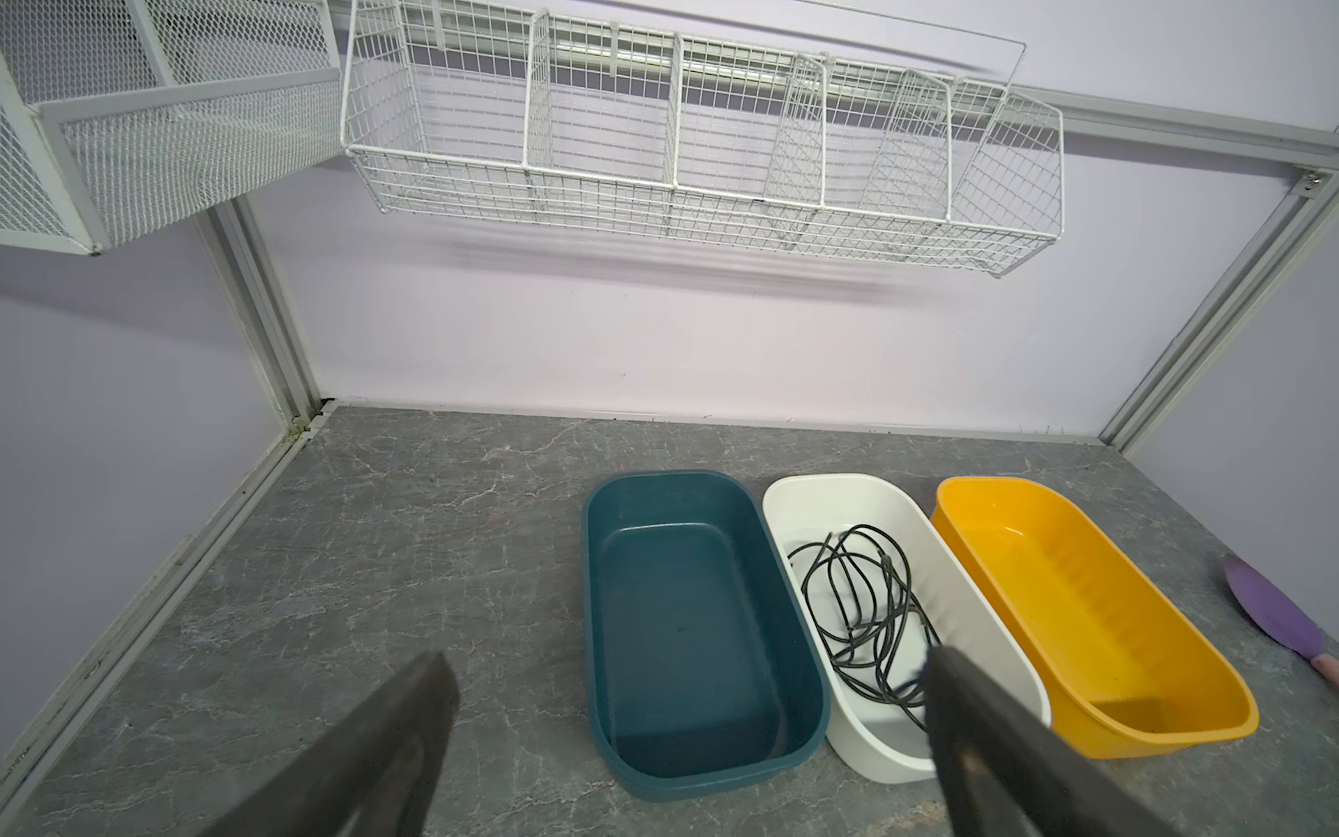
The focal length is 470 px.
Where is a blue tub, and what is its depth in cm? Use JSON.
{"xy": [708, 699], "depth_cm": 36.7}
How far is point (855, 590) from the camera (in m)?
0.461
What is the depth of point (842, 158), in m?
0.506
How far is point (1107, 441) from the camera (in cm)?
76.5
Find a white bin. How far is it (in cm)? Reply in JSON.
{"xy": [820, 503], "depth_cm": 50.1}
